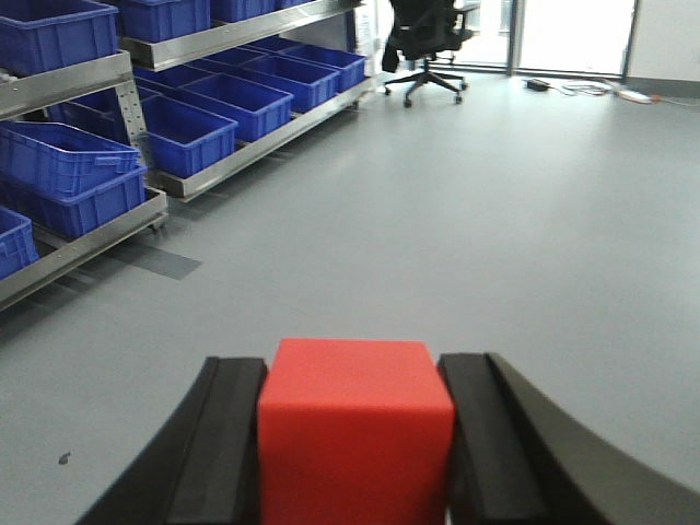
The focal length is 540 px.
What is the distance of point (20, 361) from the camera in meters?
1.671

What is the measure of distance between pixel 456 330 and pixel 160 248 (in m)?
1.247

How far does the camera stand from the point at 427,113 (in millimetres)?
3428

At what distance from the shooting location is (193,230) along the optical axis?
230.2 centimetres

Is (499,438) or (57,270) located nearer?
(499,438)

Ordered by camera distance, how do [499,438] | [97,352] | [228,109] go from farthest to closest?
[228,109]
[97,352]
[499,438]

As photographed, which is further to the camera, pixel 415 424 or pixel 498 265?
pixel 498 265

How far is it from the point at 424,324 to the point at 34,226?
1.450 metres

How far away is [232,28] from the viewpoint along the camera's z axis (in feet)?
7.844

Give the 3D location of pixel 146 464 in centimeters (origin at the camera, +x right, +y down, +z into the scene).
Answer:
(-3.0, 3.2, 8.0)

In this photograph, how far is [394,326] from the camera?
1.666 metres

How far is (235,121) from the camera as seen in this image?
243.7 cm

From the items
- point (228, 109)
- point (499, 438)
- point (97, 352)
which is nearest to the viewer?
point (499, 438)

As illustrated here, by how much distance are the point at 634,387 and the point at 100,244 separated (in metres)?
1.794

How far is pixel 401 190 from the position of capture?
2.488 meters

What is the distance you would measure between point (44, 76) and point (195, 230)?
2.670ft

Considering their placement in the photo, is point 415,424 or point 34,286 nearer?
point 415,424

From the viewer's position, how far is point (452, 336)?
160.5 centimetres

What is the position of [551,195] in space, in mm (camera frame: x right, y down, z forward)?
(872, -212, 2344)

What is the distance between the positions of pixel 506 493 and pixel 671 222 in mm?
2333

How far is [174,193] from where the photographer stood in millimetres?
2317

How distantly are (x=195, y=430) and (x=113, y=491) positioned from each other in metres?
0.017

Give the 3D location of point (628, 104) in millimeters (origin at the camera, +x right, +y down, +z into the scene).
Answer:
(1692, -851, 3312)
